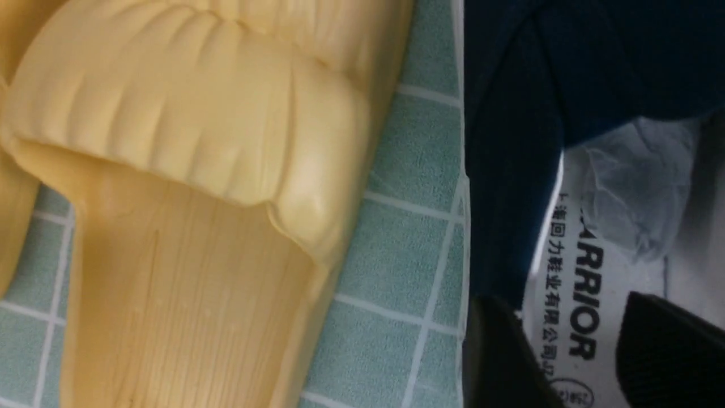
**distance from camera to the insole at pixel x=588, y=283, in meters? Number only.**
0.18

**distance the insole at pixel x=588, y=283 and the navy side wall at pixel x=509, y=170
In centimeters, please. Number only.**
8

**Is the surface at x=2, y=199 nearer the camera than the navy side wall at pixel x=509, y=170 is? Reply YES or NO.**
NO

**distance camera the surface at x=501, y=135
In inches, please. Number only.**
5

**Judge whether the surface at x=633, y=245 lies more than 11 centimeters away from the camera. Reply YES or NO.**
YES

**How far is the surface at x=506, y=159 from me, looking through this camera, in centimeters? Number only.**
13

